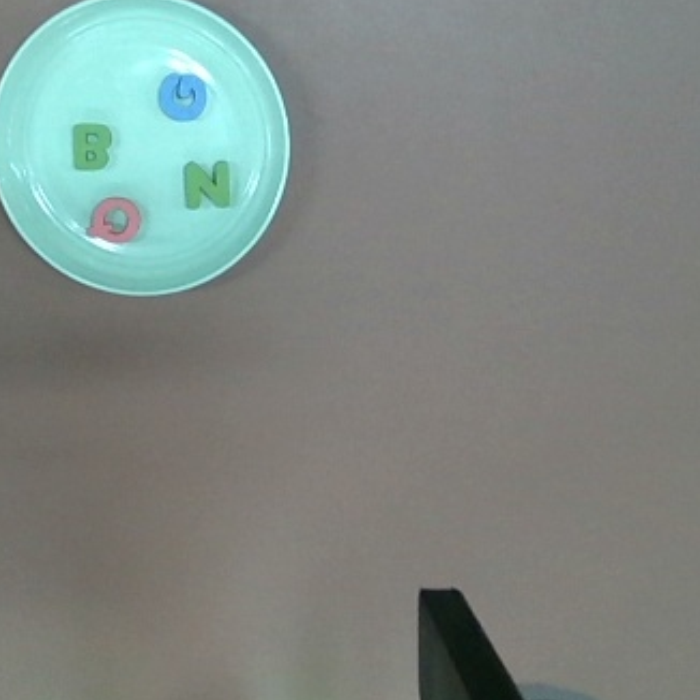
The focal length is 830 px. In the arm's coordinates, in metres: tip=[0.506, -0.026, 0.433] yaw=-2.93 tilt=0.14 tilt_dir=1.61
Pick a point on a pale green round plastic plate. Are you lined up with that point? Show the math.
Pale green round plastic plate: pixel (140, 101)
Spot straight below the gripper: (220, 233)
Gap right in the image ≈ -0.053 m
Gap up in the image ≈ 0.090 m
Image right, in the arm's axes = (cos(yaw), sin(yaw)) = (cos(-2.93), sin(-2.93)) = (-0.978, -0.210)
Image up, in the arm's axes = (-sin(yaw), cos(yaw)) = (0.210, -0.978)
Move = gap right · image right + gap up · image up = -0.053 · (-0.978, -0.210) + 0.090 · (0.210, -0.978) = (0.071, -0.077) m
New position = tip + move = (0.506, -0.026) + (0.071, -0.077) = (0.577, -0.103) m
Distance to move = √(0.071² + (-0.077)²) = 0.105 m
Lined up (within 0.02 m)? 0.105 ≥ 0.02, so no
